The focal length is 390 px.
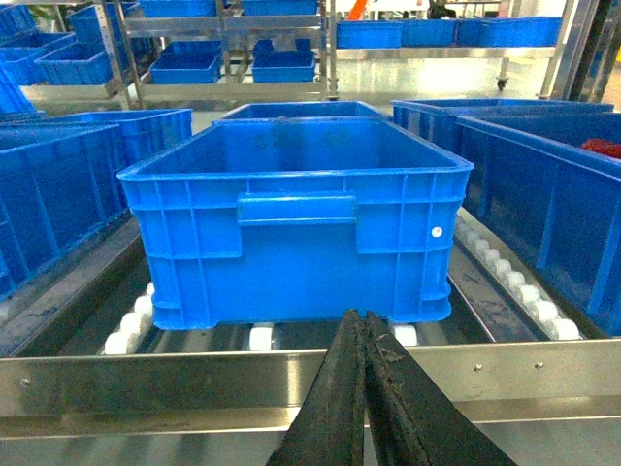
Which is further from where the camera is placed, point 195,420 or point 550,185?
point 550,185

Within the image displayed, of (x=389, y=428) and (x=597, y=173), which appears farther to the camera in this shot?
(x=597, y=173)

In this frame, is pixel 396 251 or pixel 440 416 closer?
pixel 440 416

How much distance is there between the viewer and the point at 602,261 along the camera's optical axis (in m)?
0.38

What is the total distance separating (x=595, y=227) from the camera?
0.39 meters

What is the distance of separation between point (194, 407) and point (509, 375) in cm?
29.6

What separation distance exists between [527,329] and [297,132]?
1.689 ft

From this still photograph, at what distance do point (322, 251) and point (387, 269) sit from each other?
0.218ft

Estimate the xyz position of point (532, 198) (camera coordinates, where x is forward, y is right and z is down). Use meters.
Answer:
(0.511, 0.287, -0.057)

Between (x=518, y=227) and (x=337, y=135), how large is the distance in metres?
0.35

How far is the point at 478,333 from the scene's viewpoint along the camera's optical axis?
0.37 metres

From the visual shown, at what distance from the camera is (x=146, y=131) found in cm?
83.3

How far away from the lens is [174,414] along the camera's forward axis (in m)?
0.37

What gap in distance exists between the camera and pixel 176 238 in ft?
1.17

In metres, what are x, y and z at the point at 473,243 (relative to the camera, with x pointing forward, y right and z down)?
(0.625, 0.256, 0.003)

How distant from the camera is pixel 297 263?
0.37 meters

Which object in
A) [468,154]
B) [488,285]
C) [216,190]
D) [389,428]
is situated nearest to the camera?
[389,428]

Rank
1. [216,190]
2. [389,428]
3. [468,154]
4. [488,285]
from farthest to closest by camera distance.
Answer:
[468,154]
[488,285]
[216,190]
[389,428]

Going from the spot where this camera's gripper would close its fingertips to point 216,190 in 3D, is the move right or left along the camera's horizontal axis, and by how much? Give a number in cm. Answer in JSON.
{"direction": "left", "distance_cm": 9.5}

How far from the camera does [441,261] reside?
37.7 cm

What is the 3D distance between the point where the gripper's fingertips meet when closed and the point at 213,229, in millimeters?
272

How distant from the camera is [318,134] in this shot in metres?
0.72

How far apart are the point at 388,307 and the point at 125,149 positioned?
0.66 m

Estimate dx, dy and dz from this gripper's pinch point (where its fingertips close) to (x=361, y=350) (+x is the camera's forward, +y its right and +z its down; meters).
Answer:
(-0.020, 0.001, 0.000)

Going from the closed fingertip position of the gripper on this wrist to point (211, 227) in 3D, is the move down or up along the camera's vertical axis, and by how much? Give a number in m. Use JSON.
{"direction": "up", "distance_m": 0.035}

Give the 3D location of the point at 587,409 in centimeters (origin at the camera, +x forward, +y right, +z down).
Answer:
(38.7, 27.4, 17.0)

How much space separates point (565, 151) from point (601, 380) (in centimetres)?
23.9
